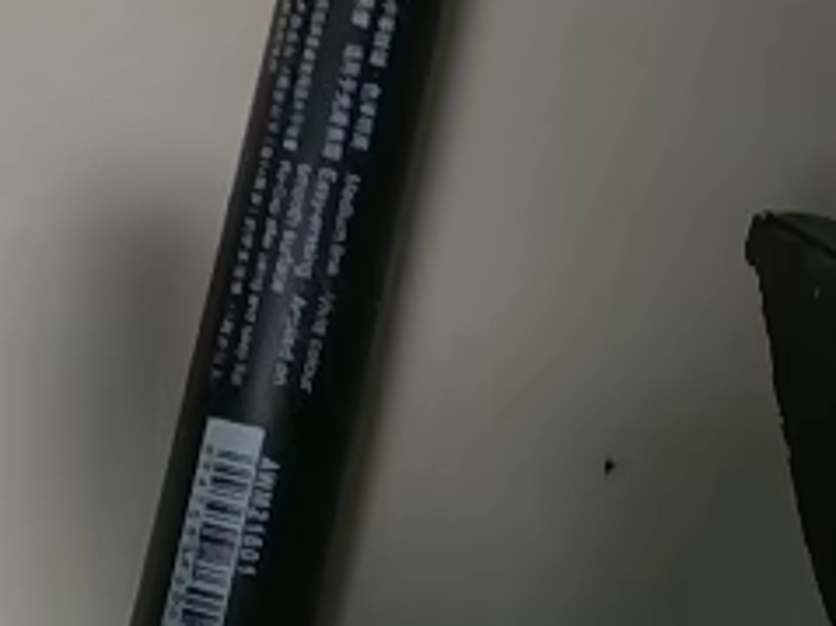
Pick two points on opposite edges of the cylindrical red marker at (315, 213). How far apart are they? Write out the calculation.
Actual span ≈ 1.8 cm
Endpoints: (233, 194), (403, 234)
Span in pixels = sqrt((403 - 233)^2 + (234 - 194)^2) = 175 px
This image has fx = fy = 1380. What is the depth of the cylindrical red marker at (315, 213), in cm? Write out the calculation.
Depth = focal length * actual span / span in pixels = 1380 * 1.8 / 175 = 14.2 cm
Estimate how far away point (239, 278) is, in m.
0.137
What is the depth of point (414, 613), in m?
0.147
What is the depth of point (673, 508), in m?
0.146
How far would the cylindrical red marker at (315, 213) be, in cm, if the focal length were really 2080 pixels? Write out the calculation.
Depth = focal length * actual span / span in pixels = 2080 * 1.8 / 175 = 21.4 cm
